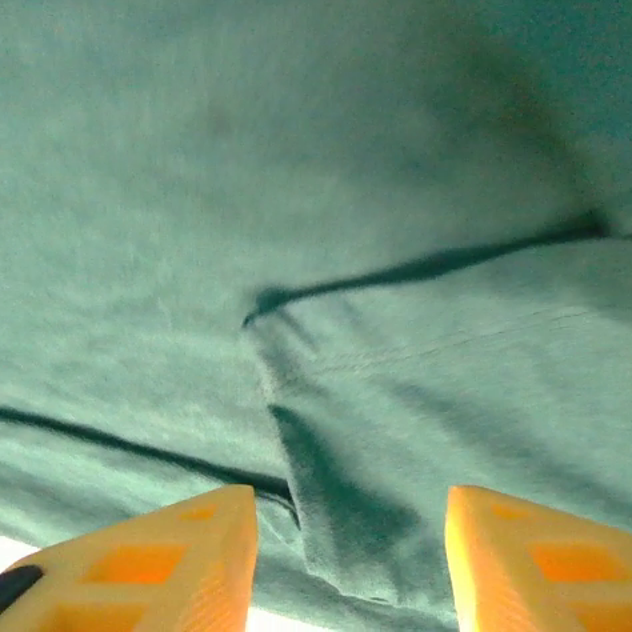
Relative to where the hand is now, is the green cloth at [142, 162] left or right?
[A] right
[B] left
B
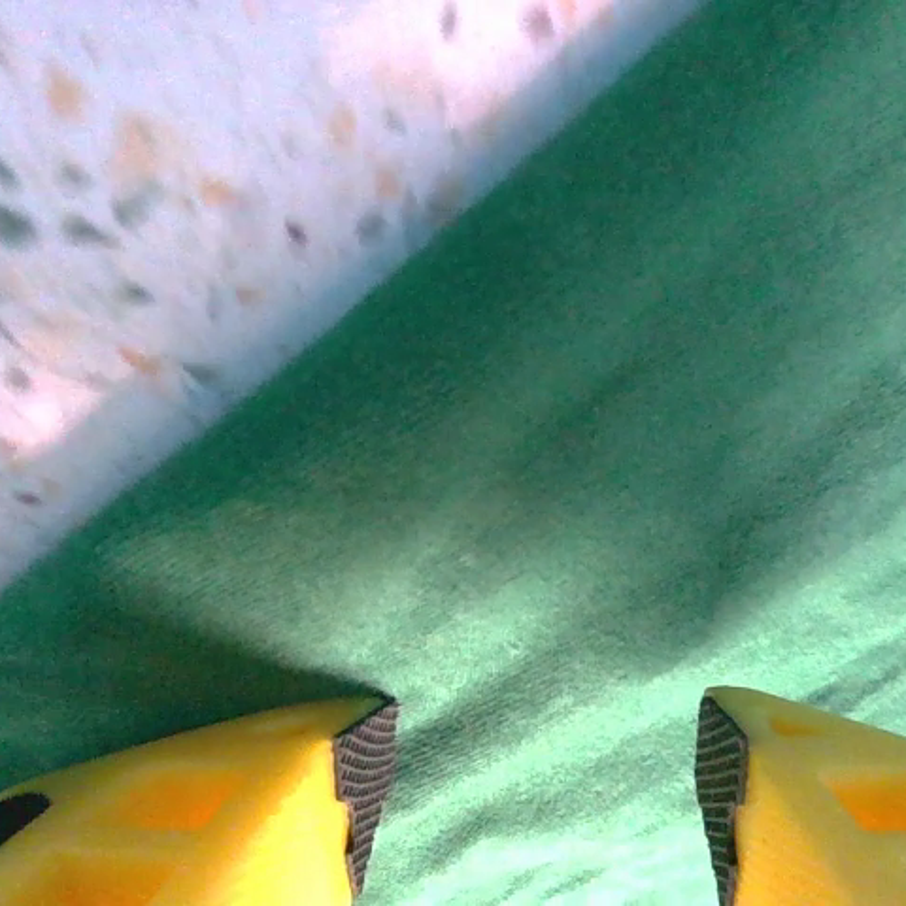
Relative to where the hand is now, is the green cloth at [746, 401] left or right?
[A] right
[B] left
A
